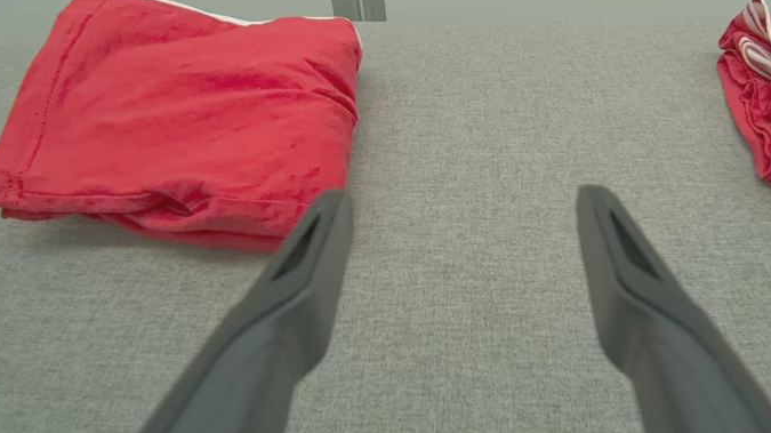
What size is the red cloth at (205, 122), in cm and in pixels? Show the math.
Physical size ≈ 16.7 cm
Opposite edges: (18, 93), (350, 145)
Size in the image = √((350 − 18)² + (145 − 93)²) = 336 px
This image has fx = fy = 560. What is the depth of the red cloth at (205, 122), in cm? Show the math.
Depth = focal length × physical size / size in the image = 560 × 16.7 / 336 = 27.8 cm
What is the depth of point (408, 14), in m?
0.80
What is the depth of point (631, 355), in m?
0.08
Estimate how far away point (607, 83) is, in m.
0.36
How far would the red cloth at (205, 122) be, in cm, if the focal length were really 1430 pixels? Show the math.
Depth = focal length × physical size / size in the image = 1430 × 16.7 / 336 = 71.1 cm
